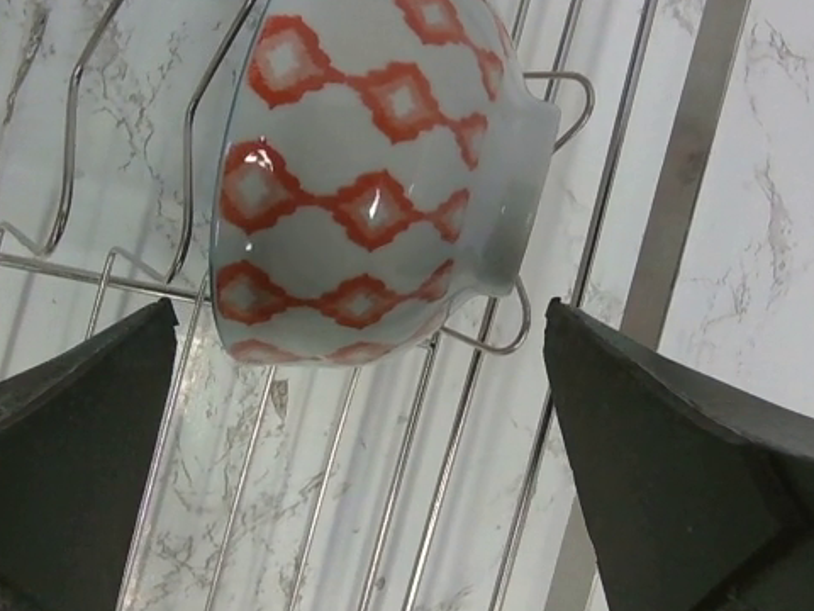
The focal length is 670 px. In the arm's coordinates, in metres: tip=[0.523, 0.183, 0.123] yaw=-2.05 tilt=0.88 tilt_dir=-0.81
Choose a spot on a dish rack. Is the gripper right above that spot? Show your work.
Dish rack: at (12, 250)
Spot straight below the gripper: (356, 319)
Error right in the picture ≈ -0.081 m
Error up in the picture ≈ 0.011 m
Picture right, in the arm's axes = (cos(yaw), sin(yaw)) = (cos(-2.05), sin(-2.05)) = (-0.461, -0.887)
Picture up, in the arm's axes = (-sin(yaw), cos(yaw)) = (0.887, -0.461)
Move = error right × picture right + error up × picture up = -0.081 × (-0.461, -0.887) + 0.011 × (0.887, -0.461) = (0.047, 0.067) m
New position = tip + move = (0.523, 0.183) + (0.047, 0.067) = (0.570, 0.250) m
Distance to move = √(0.047² + 0.067²) = 0.082 m
Lined up (within 0.02 m)? 0.082 ≥ 0.02, so no
